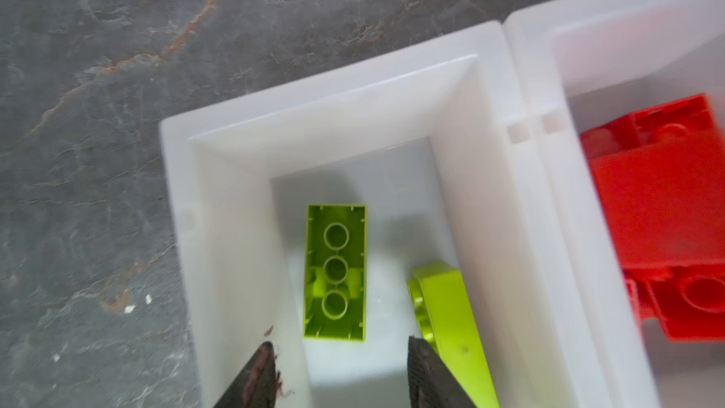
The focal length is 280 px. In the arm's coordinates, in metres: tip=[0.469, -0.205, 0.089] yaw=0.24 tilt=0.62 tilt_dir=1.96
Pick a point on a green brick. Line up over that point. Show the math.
Green brick: pixel (335, 271)
Spot straight below the gripper: (351, 325)
Offset right in the image: about -0.008 m
Offset up in the image: about 0.025 m
Image right, in the arm's axes = (cos(yaw), sin(yaw)) = (cos(0.24), sin(0.24)) = (0.971, 0.238)
Image up, in the arm's axes = (-sin(yaw), cos(yaw)) = (-0.238, 0.971)
Move = offset right * image right + offset up * image up = -0.008 * (0.971, 0.238) + 0.025 * (-0.238, 0.971) = (-0.014, 0.022) m
Goal = tip + move = (0.469, -0.205) + (-0.014, 0.022) = (0.455, -0.183) m
Distance to move = sqrt((-0.014)^2 + 0.022^2) = 0.026 m
Lined up already (within 0.02 m)? 0.026 >= 0.02, so no
